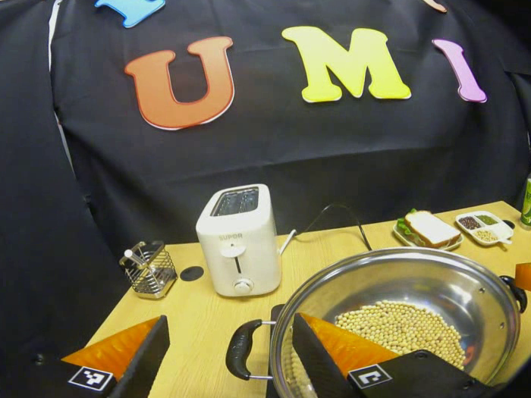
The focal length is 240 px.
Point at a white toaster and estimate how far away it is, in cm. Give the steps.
Pixel: (234, 224)
Opposite edges: (202, 248), (275, 236)
Size in the image = sqrt((275 - 202)^2 + (248 - 236)^2) = 74 px
True size: about 11.2 cm
Depth = focal length * true size / size in the image = 240 * 11.2 / 74 = 36.3 cm
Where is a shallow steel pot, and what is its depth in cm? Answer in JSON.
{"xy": [423, 277], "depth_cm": 23.0}
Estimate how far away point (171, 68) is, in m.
0.51
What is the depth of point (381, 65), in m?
0.45
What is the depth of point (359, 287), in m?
0.26
